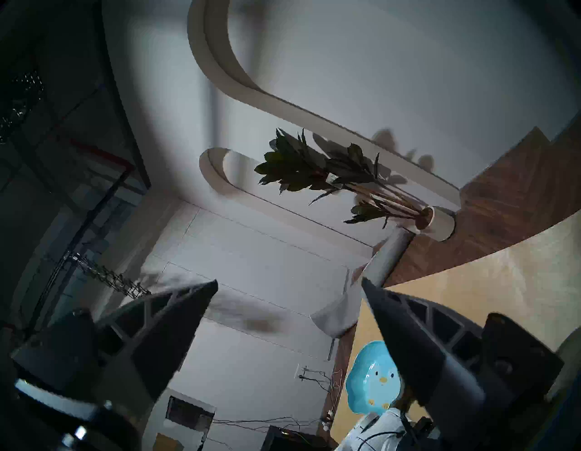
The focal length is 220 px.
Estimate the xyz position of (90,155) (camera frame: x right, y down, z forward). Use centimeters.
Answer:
(-346.8, -123.8, 330.9)

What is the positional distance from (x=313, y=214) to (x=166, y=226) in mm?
1813

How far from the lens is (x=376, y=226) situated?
2382mm

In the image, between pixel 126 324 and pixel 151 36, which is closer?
pixel 126 324

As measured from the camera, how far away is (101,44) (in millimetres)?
1239

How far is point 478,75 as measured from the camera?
37.13 inches

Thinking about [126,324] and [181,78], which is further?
[181,78]

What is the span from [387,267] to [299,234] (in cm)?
107.3

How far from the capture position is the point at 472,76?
0.962 metres

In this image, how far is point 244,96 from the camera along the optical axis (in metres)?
1.462

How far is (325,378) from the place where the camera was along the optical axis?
2326 mm

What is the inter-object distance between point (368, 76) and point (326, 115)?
388 mm

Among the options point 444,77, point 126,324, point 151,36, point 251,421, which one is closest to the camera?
point 126,324

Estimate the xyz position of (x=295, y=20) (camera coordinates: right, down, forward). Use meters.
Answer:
(0.043, -1.160, 1.074)

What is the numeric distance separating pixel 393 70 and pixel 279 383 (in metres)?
2.875

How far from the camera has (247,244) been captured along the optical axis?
279.6 cm

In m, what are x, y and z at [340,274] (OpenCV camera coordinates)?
(0.717, 0.647, 2.950)

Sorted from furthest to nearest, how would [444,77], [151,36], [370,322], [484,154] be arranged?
[484,154] > [151,36] > [444,77] > [370,322]

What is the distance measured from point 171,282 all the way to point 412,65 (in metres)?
2.846

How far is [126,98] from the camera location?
5.521 feet

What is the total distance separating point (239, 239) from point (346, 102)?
1.988 metres

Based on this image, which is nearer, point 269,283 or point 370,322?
point 370,322

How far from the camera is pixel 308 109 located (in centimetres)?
154.0
